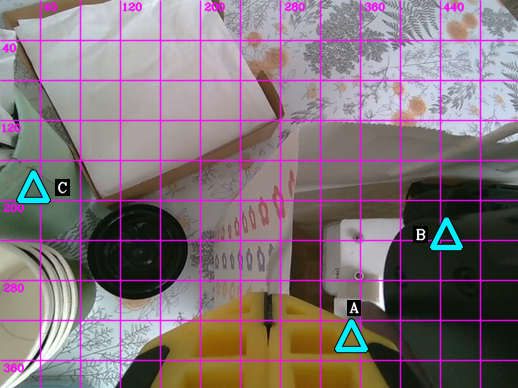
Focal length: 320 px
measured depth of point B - 72 mm
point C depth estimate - 213 mm
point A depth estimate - 67 mm
